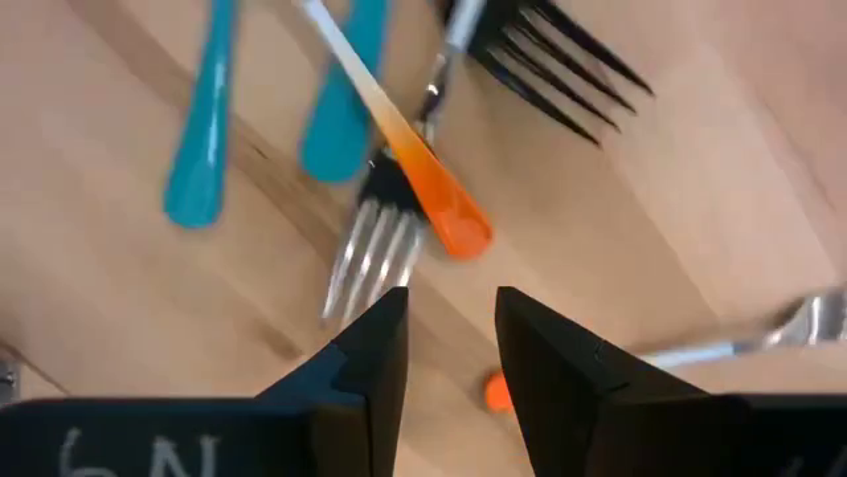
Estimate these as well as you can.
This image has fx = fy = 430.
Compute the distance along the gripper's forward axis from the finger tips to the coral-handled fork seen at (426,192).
approximately 0.044m
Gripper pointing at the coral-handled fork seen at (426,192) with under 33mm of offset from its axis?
yes
